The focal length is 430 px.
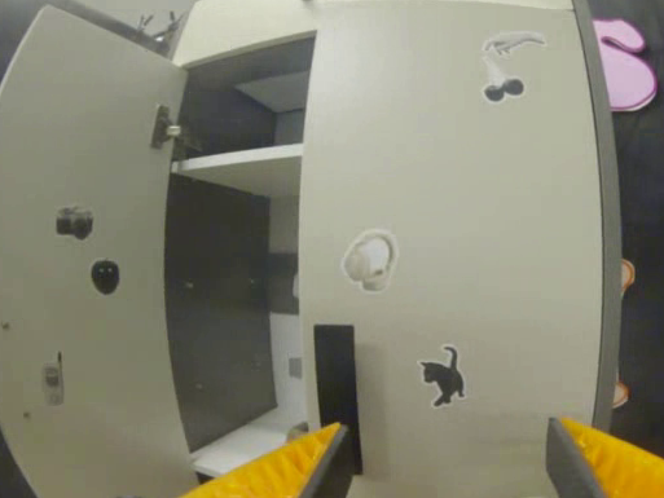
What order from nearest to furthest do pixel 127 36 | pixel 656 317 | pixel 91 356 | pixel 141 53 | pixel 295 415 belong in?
pixel 91 356 → pixel 141 53 → pixel 656 317 → pixel 295 415 → pixel 127 36

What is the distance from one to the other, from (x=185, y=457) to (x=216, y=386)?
143 millimetres

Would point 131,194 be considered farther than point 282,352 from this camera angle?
No

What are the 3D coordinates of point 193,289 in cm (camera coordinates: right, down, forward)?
(-20.4, 6.4, 58.5)

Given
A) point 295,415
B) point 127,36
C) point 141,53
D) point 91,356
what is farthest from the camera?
point 127,36

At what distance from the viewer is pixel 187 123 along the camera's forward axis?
1.784 ft

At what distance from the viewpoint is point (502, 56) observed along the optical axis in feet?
1.020

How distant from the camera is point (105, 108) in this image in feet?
1.336

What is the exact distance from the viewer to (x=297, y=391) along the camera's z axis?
2.460ft

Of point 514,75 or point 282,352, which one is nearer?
point 514,75

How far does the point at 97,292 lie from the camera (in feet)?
1.350

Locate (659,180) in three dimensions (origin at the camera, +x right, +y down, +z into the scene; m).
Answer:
(0.530, -0.137, 0.524)

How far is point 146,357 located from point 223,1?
55.8 cm

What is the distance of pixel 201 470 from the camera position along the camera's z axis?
0.502 metres

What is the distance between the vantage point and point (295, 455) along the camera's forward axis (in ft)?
0.432

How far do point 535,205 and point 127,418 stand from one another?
0.506 meters

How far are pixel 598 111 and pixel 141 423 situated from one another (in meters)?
0.629

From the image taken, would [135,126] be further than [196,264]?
No

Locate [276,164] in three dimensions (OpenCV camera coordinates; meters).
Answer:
(-0.071, -0.115, 0.499)

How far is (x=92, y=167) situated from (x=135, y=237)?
10.9 cm

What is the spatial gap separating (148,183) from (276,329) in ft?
1.319

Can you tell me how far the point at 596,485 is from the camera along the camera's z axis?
0.275 feet

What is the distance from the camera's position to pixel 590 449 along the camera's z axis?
0.109 meters
